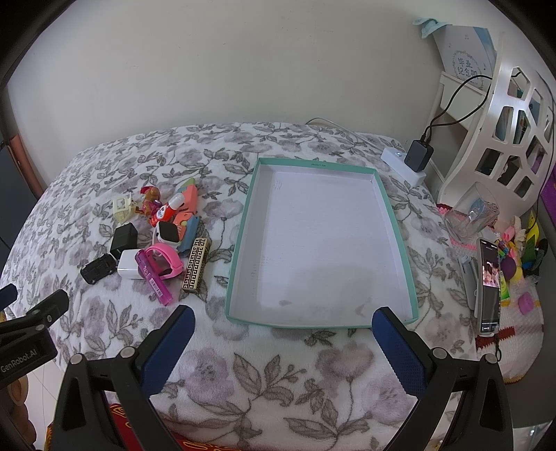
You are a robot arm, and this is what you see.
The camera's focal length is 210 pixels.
pixel (308, 219) camera depth - 32.7 cm.
depth at pixel (309, 102) - 50.5 cm.
camera distance difference the teal tray located at (400, 243) vs pixel (250, 380) - 8.0 cm.
the purple lighter located at (154, 279) distance from lens - 23.8 cm.
